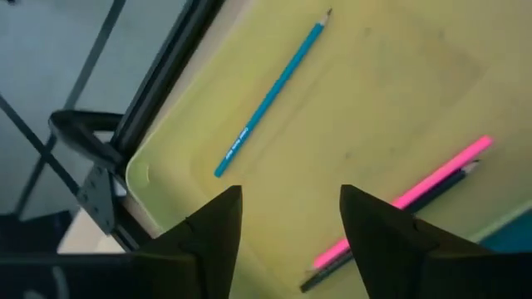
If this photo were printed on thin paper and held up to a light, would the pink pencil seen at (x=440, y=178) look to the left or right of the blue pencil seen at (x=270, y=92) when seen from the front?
right
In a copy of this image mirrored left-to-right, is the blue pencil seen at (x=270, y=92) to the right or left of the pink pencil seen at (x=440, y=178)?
right
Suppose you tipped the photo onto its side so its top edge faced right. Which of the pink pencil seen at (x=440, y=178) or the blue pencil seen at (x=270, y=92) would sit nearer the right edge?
the blue pencil
